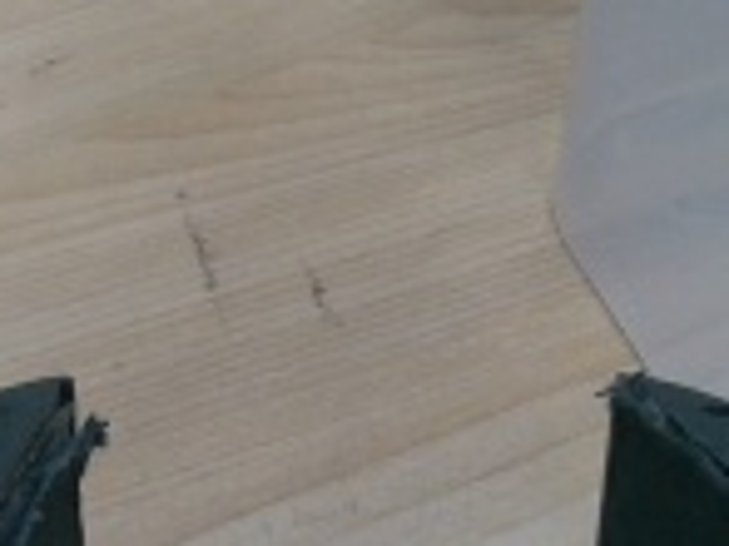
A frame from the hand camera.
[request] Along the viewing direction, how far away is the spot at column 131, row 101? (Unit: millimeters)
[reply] 264 millimeters.
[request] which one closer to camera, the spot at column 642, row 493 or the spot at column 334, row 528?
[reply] The spot at column 642, row 493.
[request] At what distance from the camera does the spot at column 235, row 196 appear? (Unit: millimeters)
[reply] 246 millimeters.
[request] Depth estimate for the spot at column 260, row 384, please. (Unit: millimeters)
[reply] 217 millimeters.
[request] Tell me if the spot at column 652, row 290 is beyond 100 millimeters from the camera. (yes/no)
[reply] Yes.
